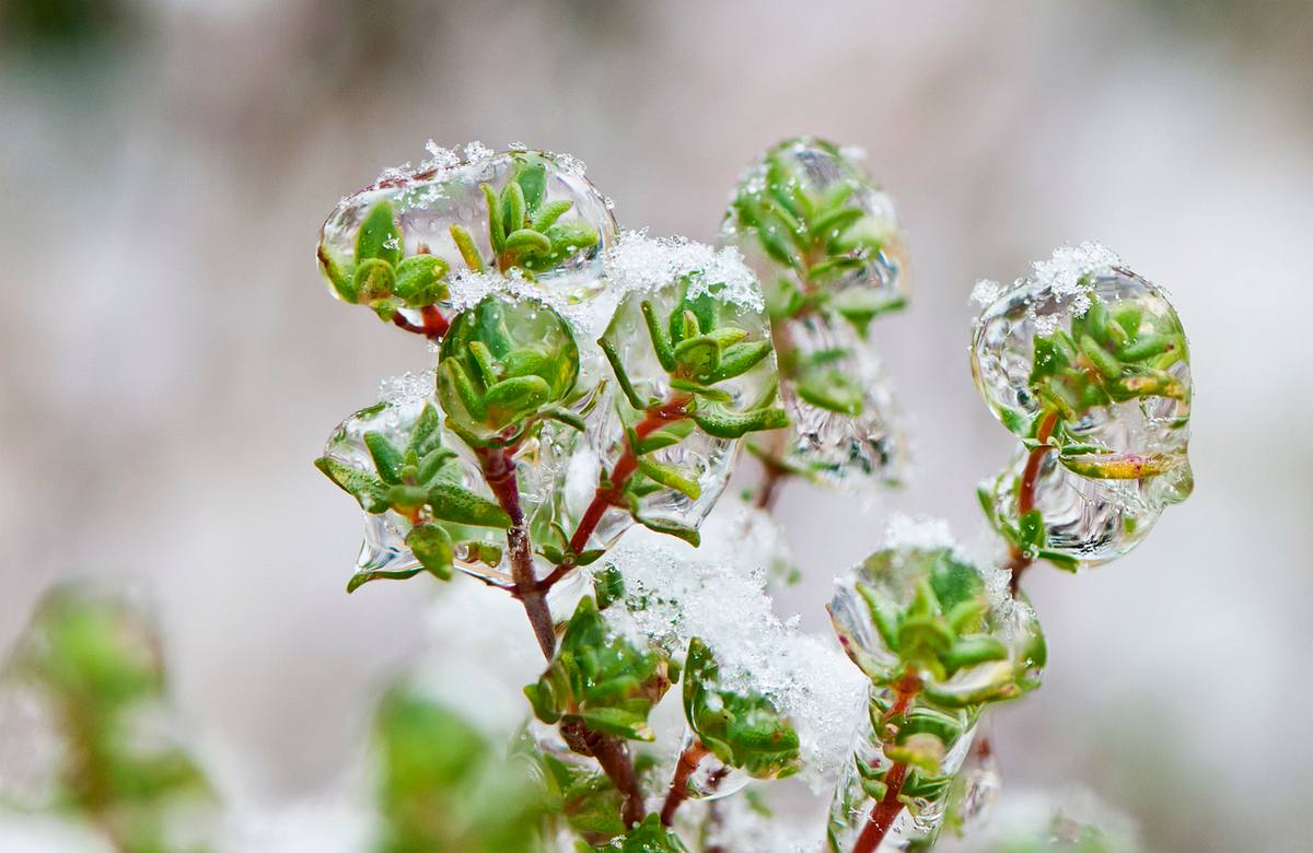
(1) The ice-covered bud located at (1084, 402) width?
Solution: around 0.9 cm
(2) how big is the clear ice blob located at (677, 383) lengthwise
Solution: around 1.3 cm
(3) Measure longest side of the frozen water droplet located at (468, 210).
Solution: around 1.3 cm
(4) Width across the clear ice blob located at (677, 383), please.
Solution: around 0.8 cm
